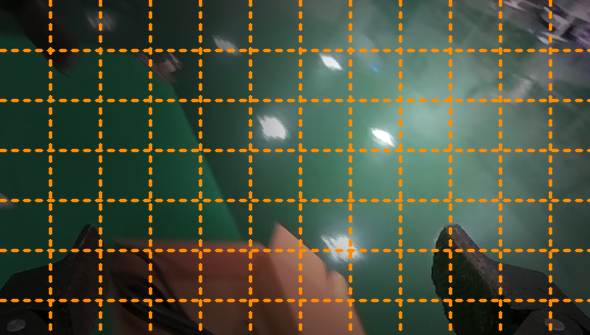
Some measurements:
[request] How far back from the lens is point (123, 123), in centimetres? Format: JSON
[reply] {"value_cm": 72.9}
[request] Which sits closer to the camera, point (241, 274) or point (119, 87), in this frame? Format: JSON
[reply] {"value": "point (241, 274)"}
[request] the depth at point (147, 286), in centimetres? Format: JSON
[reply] {"value_cm": 51.5}
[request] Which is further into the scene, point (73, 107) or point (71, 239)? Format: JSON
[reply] {"value": "point (73, 107)"}
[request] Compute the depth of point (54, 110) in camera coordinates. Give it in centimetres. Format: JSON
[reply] {"value_cm": 67.8}
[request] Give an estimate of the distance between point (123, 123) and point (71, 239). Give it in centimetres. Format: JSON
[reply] {"value_cm": 24.2}
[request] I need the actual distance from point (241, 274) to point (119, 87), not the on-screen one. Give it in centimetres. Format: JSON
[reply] {"value_cm": 38.7}
